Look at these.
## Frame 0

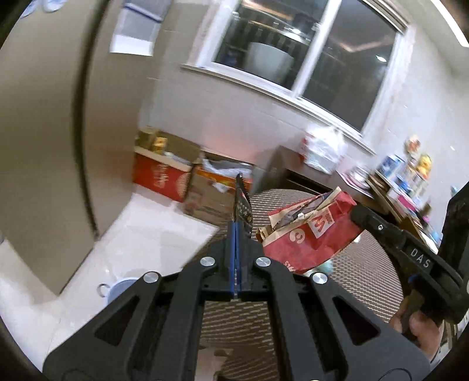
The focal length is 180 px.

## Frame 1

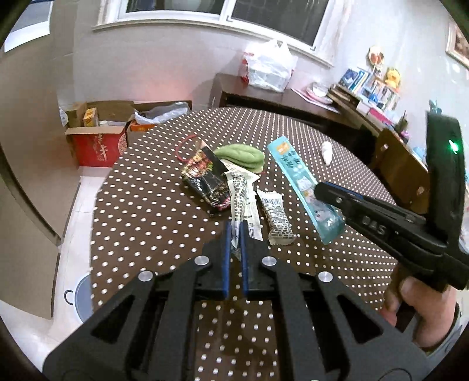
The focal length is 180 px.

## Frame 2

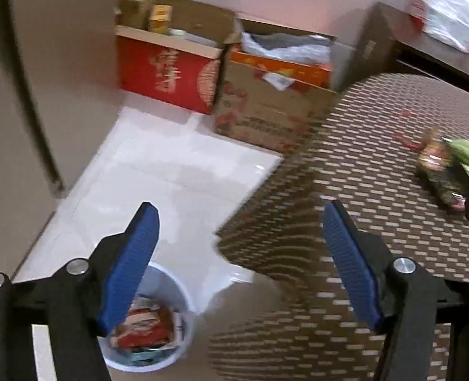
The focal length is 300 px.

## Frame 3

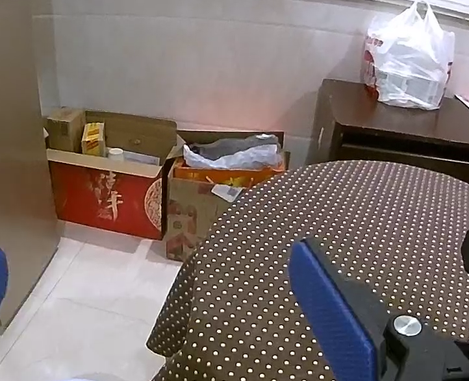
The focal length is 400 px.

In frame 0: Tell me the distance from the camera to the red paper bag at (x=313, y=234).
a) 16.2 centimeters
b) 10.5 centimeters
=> a) 16.2 centimeters
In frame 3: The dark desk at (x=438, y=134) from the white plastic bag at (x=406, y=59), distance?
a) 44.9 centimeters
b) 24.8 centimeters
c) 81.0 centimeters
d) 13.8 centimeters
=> b) 24.8 centimeters
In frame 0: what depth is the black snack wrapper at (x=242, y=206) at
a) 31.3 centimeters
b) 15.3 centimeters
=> b) 15.3 centimeters
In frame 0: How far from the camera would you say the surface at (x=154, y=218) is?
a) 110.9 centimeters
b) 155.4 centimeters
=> a) 110.9 centimeters
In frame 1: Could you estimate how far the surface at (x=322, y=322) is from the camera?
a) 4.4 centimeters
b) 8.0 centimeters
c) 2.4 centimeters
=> a) 4.4 centimeters
